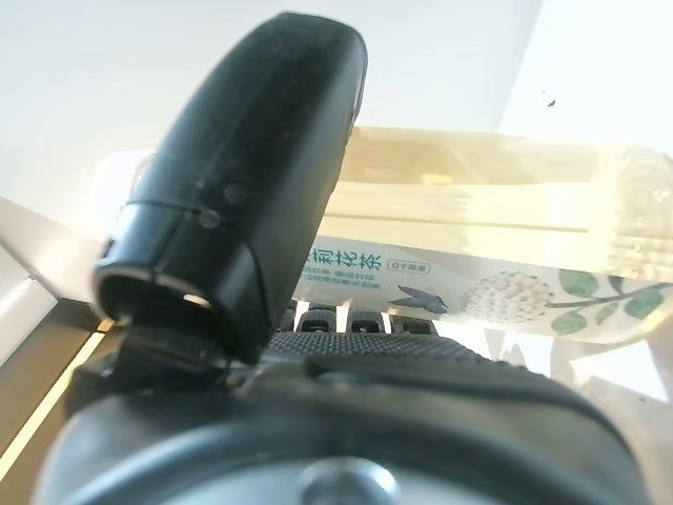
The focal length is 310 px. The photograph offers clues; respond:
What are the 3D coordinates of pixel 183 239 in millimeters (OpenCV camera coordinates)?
(-21, -2, 52)

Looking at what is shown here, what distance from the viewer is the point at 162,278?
0.051 m

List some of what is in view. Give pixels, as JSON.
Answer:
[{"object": "bottle", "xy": [504, 242]}]

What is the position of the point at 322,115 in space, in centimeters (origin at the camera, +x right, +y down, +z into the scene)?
(0.2, -3.0, 6.9)

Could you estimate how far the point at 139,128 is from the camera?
1.200 feet

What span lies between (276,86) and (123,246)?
0.139ft

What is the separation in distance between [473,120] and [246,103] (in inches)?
10.30

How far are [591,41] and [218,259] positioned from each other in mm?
186

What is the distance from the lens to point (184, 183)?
2.17 inches

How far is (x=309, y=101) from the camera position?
2.64 inches

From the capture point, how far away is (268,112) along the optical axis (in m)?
0.062

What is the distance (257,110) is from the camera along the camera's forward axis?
0.202ft

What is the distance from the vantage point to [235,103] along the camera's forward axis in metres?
0.062

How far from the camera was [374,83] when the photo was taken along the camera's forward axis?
0.271 meters
